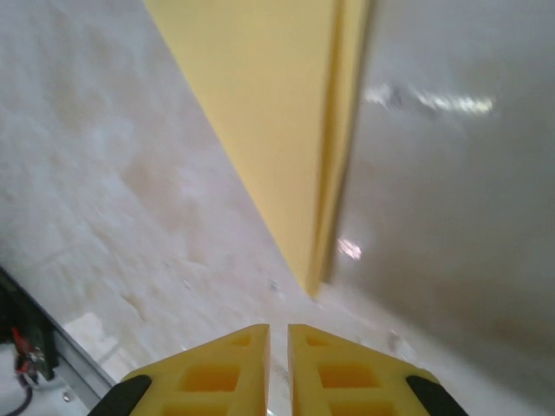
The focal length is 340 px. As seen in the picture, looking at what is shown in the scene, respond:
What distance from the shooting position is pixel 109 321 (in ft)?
0.75

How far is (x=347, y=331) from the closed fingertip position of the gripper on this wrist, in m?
0.03

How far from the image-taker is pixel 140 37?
5.56 inches

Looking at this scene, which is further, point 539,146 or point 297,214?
point 297,214

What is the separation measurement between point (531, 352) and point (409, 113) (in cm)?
6.5

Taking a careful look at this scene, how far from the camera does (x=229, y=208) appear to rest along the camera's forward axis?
0.13m

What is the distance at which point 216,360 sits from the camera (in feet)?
0.23

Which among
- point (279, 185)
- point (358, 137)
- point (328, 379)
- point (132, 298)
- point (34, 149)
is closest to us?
point (328, 379)

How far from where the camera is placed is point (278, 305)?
0.13 meters

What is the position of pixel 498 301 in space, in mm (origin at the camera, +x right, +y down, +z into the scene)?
(54, 22, 83)

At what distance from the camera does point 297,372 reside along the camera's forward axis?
0.07 m

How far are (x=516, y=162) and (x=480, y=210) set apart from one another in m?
0.01

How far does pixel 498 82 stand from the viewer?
7.3cm

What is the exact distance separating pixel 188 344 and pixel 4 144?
234 millimetres

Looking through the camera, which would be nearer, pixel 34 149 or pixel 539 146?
pixel 539 146

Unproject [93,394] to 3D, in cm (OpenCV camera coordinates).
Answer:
(-15.5, 15.3, 28.2)

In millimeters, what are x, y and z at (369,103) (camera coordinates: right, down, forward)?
(25, -29, 91)

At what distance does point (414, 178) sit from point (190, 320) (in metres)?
0.13

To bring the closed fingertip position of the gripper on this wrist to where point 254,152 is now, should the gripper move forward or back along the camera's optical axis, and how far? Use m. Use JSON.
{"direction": "forward", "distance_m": 0.025}

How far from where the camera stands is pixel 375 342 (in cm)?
10.7

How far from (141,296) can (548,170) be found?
189 millimetres

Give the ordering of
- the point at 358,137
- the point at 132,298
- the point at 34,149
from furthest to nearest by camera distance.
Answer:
the point at 34,149 → the point at 132,298 → the point at 358,137

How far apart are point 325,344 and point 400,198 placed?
4.3cm

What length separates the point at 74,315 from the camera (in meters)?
0.27

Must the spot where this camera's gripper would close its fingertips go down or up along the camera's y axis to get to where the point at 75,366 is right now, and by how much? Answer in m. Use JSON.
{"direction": "down", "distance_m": 0.100}

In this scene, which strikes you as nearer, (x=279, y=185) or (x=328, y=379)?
(x=328, y=379)

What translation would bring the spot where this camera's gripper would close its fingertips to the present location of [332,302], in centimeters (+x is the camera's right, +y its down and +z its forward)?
(1.7, -0.5, 2.0)
